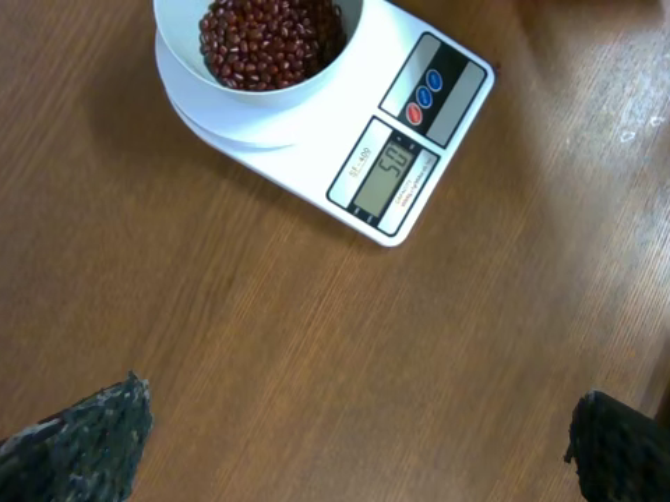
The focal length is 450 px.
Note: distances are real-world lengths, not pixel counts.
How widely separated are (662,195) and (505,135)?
12.6cm

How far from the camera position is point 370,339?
31.8 cm

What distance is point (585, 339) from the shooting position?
311mm

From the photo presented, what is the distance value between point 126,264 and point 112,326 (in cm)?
4.5

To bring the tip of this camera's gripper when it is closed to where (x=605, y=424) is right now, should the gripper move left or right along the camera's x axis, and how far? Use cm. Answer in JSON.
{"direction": "right", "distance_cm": 4.7}

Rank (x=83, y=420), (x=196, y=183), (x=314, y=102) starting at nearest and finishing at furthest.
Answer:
1. (x=83, y=420)
2. (x=314, y=102)
3. (x=196, y=183)

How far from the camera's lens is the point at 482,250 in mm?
322

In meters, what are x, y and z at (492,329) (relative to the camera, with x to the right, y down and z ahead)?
(0.112, 0.056, 0.315)

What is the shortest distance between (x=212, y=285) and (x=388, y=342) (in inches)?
5.16

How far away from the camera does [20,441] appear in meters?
0.070

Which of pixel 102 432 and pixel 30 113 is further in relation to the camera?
pixel 30 113

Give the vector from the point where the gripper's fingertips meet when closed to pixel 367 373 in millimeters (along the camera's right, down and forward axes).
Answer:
(17, 51, 221)

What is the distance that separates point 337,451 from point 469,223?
0.608 ft

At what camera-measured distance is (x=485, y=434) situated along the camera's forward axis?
30.7 cm

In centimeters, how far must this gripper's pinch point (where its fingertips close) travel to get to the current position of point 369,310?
22.7

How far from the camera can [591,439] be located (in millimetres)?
88

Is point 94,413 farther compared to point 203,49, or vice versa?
point 203,49

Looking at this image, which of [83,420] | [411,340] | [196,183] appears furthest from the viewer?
[196,183]

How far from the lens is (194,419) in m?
0.318

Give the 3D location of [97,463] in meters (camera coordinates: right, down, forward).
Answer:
(-0.041, 0.037, 0.081)

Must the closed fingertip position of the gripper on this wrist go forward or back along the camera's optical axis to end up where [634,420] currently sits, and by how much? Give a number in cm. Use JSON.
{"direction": "back", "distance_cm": 1.9}

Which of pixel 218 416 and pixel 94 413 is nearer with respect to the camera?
pixel 94 413

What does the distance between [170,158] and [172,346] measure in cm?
13.6

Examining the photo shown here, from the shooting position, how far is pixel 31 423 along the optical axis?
0.324 meters

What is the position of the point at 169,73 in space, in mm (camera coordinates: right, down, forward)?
(-107, -116, 302)

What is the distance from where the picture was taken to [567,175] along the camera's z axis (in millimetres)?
324

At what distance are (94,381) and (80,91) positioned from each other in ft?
0.700
